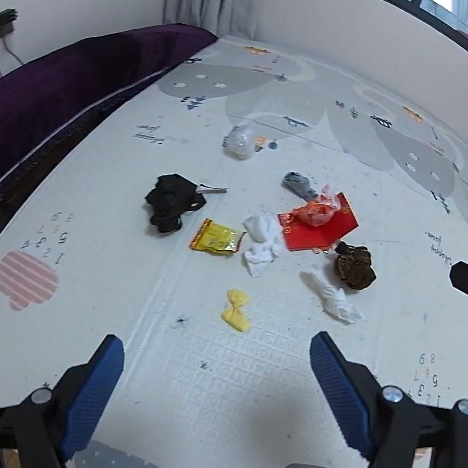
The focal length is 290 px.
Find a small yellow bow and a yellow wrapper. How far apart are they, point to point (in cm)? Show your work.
Small yellow bow: pixel (237, 310), depth ≈ 45.4 cm
Yellow wrapper: pixel (214, 237), depth ≈ 48.9 cm
Difference across the image ≈ 12.5 cm
Depth difference = 48.9 - 45.4 = 3.5 cm
Total distance = √(difference across the image² + depth difference²) = √(12.5² + 3.5²) = 13.0 cm
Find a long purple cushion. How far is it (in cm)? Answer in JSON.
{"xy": [4, 137], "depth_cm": 46.6}
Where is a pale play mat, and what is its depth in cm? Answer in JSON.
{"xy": [167, 287], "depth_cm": 46.1}
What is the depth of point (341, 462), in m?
0.344
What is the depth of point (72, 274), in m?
0.453
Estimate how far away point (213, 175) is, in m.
0.587
